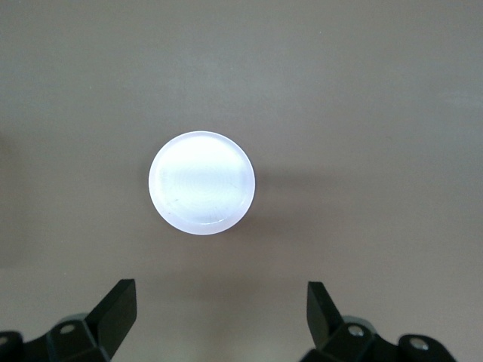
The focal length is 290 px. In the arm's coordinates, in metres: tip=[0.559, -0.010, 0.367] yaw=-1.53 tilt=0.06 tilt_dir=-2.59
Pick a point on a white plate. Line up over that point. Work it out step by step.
White plate: at (201, 176)
Spot straight below the gripper: (229, 182)
Error right in the image ≈ -0.049 m
Error up in the image ≈ 0.010 m
Image right, in the arm's axes = (cos(yaw), sin(yaw)) = (cos(-1.53), sin(-1.53)) = (0.041, -0.999)
Image up, in the arm's axes = (-sin(yaw), cos(yaw)) = (0.999, 0.041)
Move = error right * image right + error up * image up = -0.049 * (0.041, -0.999) + 0.010 * (0.999, 0.041) = (0.008, 0.049) m
Target = tip + move = (0.559, -0.010) + (0.008, 0.049) = (0.567, 0.039) m
Length of the move = sqrt(0.008^2 + 0.049^2) = 0.050 m
Lined up to begin with (within 0.02 m)? 0.050 >= 0.02, so no
